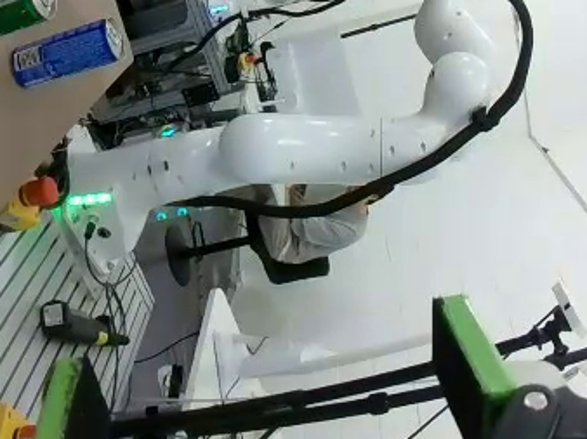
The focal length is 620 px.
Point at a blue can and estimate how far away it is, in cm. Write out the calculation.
Pixel: (75, 51)
Endpoints: (13, 69), (121, 37)
Size in pixels = √((121 - 13)² + (69 - 37)²) = 113 px
Real size ≈ 13.6 cm
Depth = focal length · real size / size in pixels = 620 · 13.6 / 113 = 74.6 cm
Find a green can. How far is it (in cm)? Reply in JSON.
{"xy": [14, 2], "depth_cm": 51.8}
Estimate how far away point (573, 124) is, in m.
4.351
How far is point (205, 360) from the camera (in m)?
1.239
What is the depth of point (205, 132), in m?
1.010
